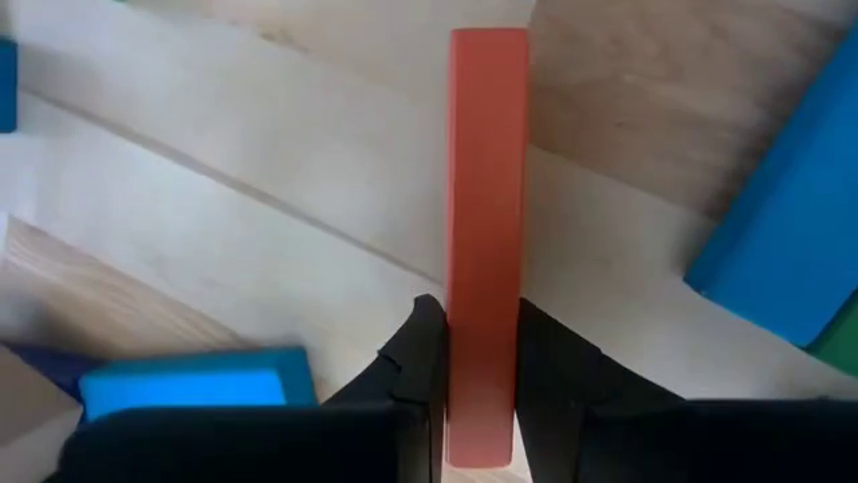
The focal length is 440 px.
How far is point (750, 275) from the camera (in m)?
0.090
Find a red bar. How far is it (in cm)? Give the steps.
Location: (489, 48)
Edge pixels: (447, 247), (521, 248)
Size in the image = sqrt((521 - 447)**2 + (248 - 247)**2) = 74 px
Real size ~ 1.4 cm
Depth = focal length * real size / size in the image = 440 * 1.4 / 74 = 8.3 cm
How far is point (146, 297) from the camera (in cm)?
14.6
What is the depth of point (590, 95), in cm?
10.3
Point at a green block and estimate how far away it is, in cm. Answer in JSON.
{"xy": [833, 348], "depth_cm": 8.9}
